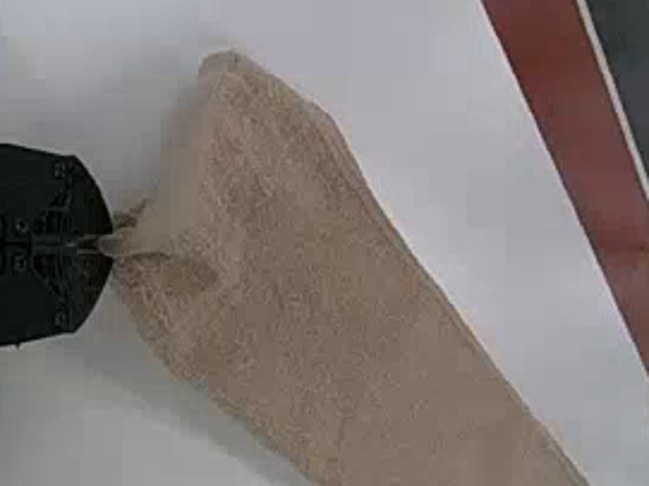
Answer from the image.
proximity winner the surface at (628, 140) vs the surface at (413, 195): surface at (413, 195)
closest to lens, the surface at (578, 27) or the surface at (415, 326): surface at (415, 326)
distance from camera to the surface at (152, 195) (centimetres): 25.3
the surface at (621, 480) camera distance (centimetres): 63.0
